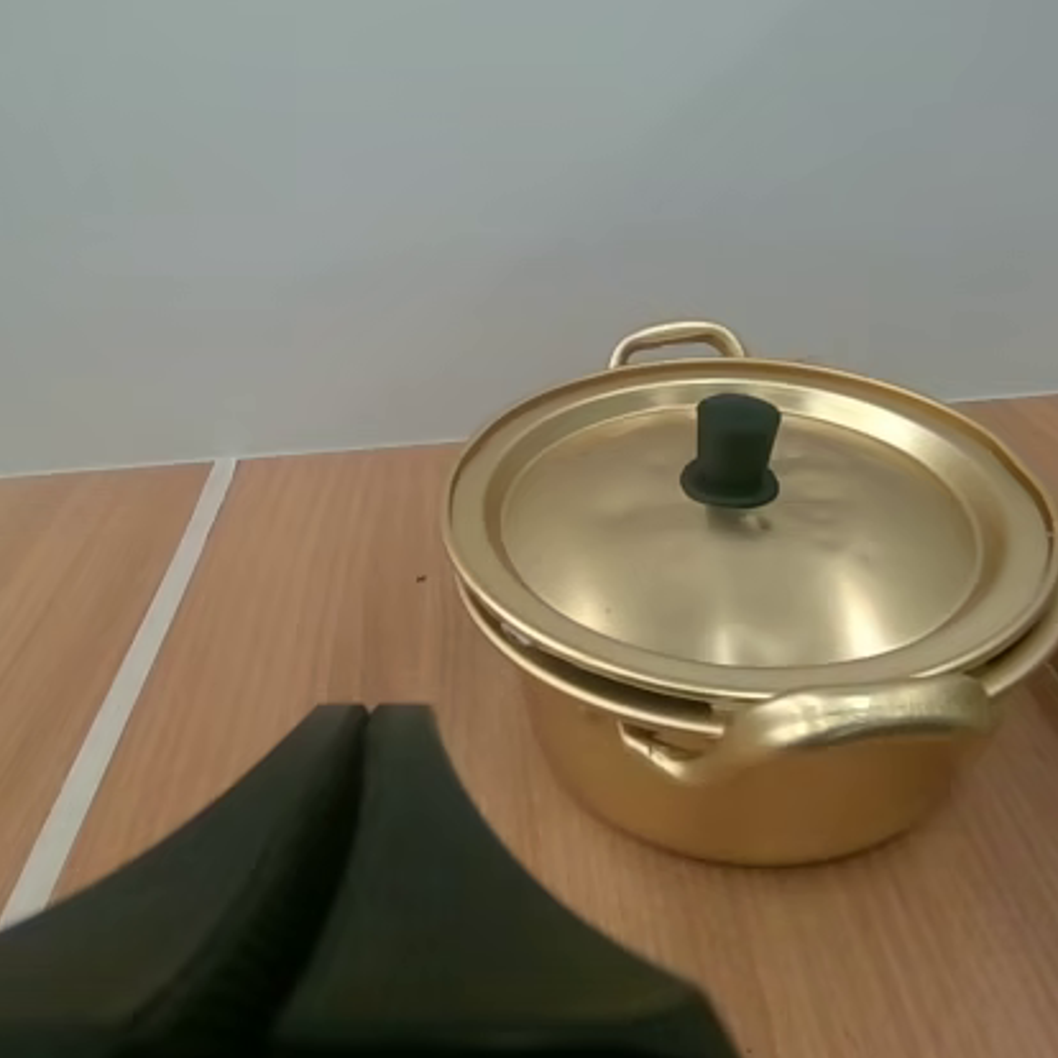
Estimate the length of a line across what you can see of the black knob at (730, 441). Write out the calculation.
Physical span: about 3.3 cm
Edges: (728, 509), (733, 392)
Span in the image = sqrt((733 - 728)^2 + (509 - 392)^2) = 117 px
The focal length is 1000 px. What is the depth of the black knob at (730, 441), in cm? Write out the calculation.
Depth = focal length * physical span / span in the image = 1000 * 3.3 / 117 = 28.2 cm
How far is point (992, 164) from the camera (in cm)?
43.1
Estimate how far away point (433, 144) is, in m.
0.43
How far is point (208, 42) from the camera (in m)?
0.41
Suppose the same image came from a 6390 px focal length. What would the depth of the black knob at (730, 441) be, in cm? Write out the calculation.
Depth = focal length * physical span / span in the image = 6390 * 3.3 / 117 = 180.2 cm
